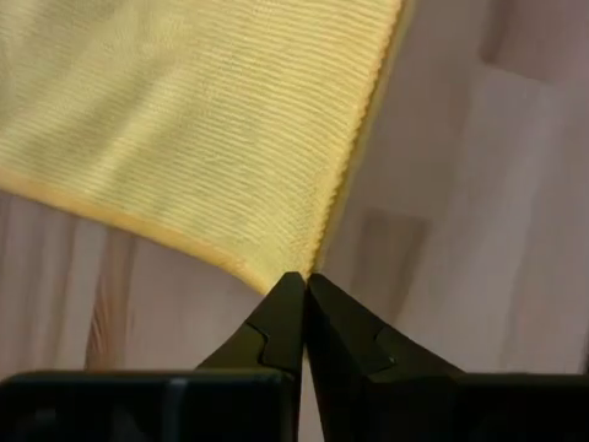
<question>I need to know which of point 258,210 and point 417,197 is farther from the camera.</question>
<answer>Point 417,197</answer>
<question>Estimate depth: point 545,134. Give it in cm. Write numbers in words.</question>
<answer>Eighteen centimetres</answer>
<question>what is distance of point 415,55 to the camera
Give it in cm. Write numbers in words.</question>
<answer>Sixteen centimetres</answer>
